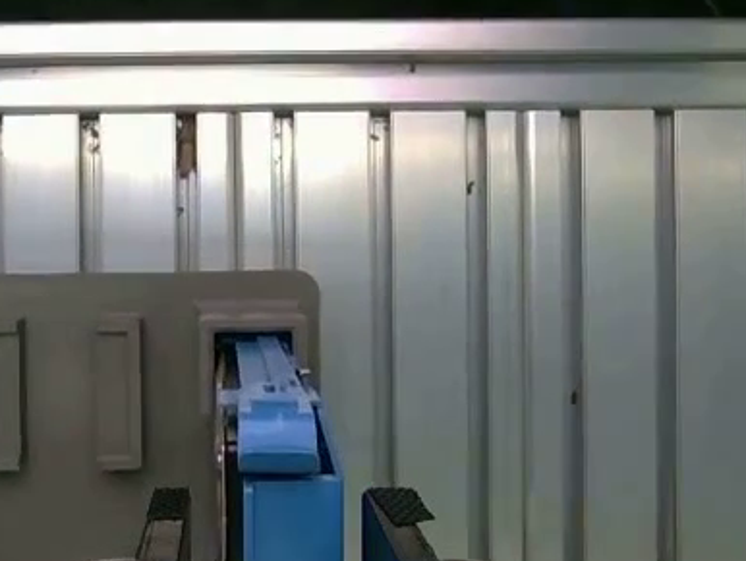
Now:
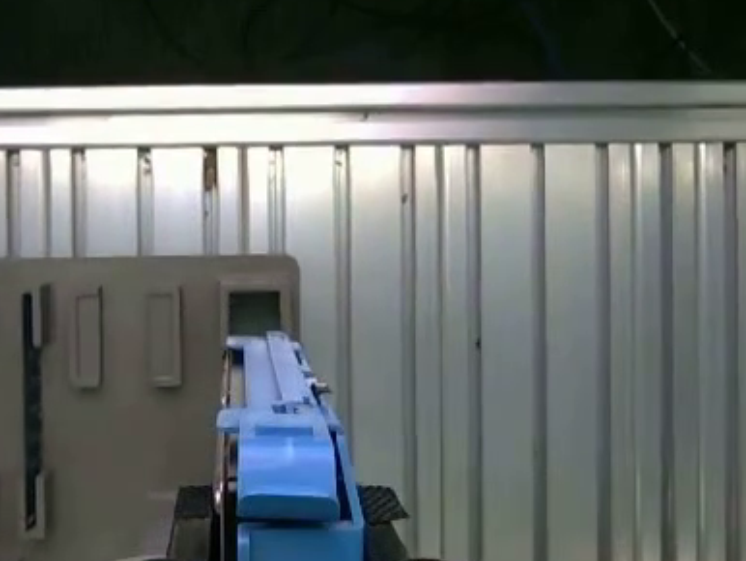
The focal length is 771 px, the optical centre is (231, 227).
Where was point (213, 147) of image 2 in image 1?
[191, 113]
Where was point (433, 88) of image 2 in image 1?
[510, 27]
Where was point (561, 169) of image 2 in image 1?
[698, 146]
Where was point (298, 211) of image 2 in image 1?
[316, 209]
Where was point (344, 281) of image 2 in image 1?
[383, 310]
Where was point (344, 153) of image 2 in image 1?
[383, 123]
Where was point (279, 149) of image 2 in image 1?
[287, 117]
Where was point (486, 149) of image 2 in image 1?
[589, 117]
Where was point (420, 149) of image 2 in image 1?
[493, 117]
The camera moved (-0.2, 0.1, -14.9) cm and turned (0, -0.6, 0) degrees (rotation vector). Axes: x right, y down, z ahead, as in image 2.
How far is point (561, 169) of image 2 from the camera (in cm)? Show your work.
Match in image 1: (698, 146)
Lens distortion: small
Corrected for the turn = (698, 146) rotated by (0, 0.6, 0) degrees = (709, 145)
Shift in x = 709 - 561 = 148 px
Pixels from centre = 709 - 231 = 478 px
Depth = (focal length * move right - pixels from centre * move ahead) / shift = (771 * (-0.2) - 478 * (-14.9)) / 148 = (-154.2 - (-7122.2)) / 148 = 6968 / 148 = 47.1 cm
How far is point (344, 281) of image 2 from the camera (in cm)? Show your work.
Match in image 1: (383, 310)
Lens distortion: small
Corrected for the turn = (383, 310) rotated by (0, 0.6, 0) degrees = (391, 310)
Shift in x = 391 - 344 = 47 px
Pixels from centre = 391 - 231 = 160 px
Depth = (focal length * move right - pixels from centre * move ahead) / shift = (771 * (-0.2) - 160 * (-14.9)) / 47 = (-154.2 - (-2384)) / 47 = 2229.8 / 47 = 47.4 cm
